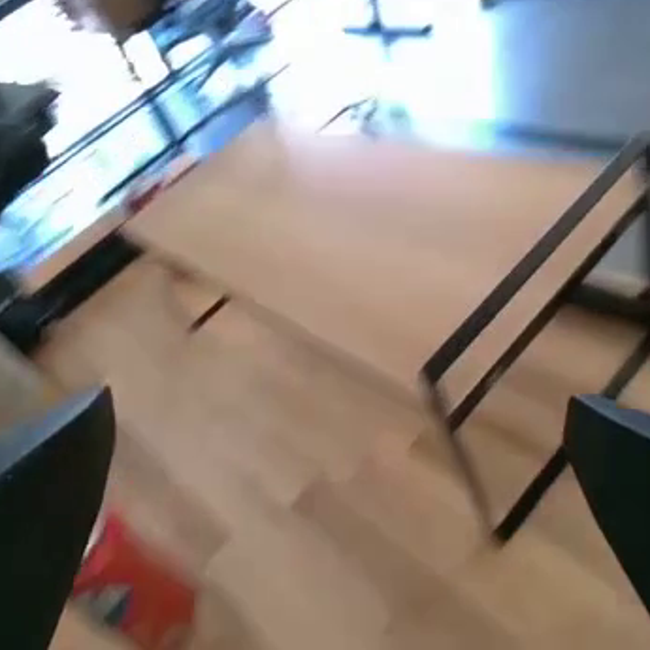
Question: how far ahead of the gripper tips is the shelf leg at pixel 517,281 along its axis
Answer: Approx. 20.9 centimetres

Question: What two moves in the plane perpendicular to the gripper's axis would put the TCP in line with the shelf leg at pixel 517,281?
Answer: 10.4 centimetres to the right; 4.2 centimetres down

